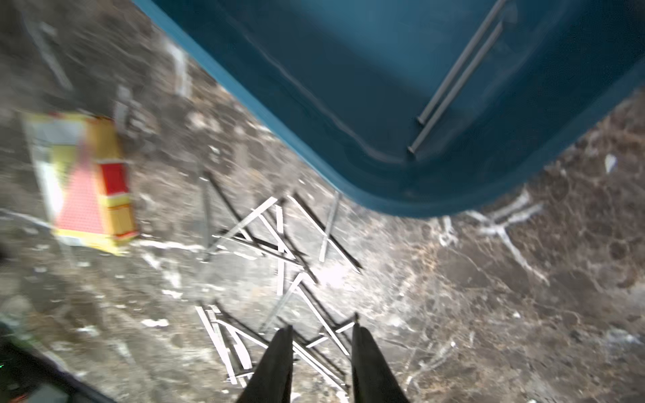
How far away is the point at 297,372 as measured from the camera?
20.2cm

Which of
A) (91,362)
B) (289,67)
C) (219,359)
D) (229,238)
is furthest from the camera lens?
(91,362)

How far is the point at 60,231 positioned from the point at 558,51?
36.5 cm

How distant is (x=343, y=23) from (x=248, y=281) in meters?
0.185

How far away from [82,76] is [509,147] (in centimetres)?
29.1

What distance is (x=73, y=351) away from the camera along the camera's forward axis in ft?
0.892

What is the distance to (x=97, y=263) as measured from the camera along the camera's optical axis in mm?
228

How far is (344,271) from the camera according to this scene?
17.0cm

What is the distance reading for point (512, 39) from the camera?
11.6 centimetres

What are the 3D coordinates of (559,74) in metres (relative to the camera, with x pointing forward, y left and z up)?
(0.093, -0.099, 0.051)

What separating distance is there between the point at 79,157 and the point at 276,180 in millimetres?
159

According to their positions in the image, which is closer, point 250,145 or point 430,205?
point 430,205

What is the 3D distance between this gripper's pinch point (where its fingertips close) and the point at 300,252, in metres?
0.082

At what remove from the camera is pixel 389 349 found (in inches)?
6.93

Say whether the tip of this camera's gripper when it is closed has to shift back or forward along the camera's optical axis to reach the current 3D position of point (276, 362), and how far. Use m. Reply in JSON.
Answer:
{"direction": "back", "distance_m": 0.024}

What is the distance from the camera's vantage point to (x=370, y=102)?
137 mm

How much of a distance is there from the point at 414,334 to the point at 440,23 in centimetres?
18.7

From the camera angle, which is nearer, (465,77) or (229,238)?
(465,77)

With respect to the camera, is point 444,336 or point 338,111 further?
point 444,336

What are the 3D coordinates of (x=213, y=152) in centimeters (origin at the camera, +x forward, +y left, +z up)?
(17.1, 8.1, 3.8)

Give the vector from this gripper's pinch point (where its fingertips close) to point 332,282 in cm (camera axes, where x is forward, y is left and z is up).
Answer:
(7.9, -0.9, -0.4)

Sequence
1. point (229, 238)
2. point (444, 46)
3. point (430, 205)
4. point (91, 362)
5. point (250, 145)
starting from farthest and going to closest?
point (91, 362)
point (229, 238)
point (250, 145)
point (444, 46)
point (430, 205)

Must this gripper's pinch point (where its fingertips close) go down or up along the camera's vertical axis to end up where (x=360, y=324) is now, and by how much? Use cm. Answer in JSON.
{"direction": "down", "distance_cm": 3.5}

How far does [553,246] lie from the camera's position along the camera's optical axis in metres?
0.136

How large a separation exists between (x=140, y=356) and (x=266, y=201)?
0.765ft

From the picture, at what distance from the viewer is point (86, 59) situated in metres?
0.178

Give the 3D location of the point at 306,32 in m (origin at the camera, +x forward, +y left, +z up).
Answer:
(0.137, 0.008, 0.098)
